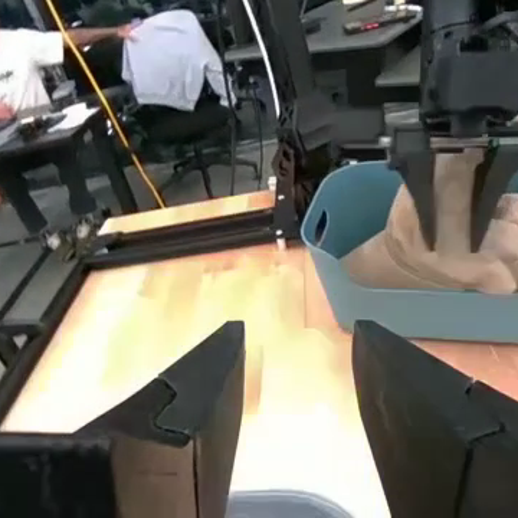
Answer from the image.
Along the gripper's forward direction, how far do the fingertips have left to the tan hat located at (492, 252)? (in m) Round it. roughly 0.27 m
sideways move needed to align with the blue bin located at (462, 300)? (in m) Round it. right: 0.17 m
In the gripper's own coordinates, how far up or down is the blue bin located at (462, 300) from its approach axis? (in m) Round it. down: 0.11 m
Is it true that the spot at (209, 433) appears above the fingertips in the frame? no
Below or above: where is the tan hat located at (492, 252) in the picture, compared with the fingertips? above
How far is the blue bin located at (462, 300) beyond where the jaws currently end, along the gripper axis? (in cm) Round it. roughly 27 cm
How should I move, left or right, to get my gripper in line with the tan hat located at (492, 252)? right
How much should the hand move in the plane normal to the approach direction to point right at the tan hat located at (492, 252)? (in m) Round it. right: 0.19 m, down: 0.07 m
